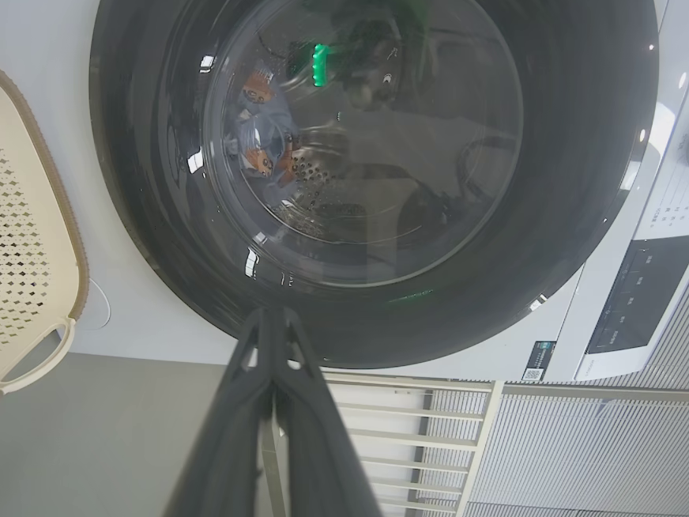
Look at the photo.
> Depth of pixel <608, 351> from the viewer? Report lengths in m. Answer in JSON.
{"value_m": 0.469}
> Let me know the depth of pixel <592, 233>. Report lengths in m. Answer in JSON.
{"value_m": 0.341}
> Where along the depth axis is pixel <574, 152>, counting from the camera? Report lengths in m. Answer in JSON.
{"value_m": 0.319}
> Where along the depth axis is pixel <84, 245>, counting from the camera? Report lengths in m. Answer in JSON.
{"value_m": 0.405}
> in the picture how much farther away pixel <651, 341> is than pixel <590, 269>
Report lengths in m. Answer in JSON.
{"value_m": 0.063}
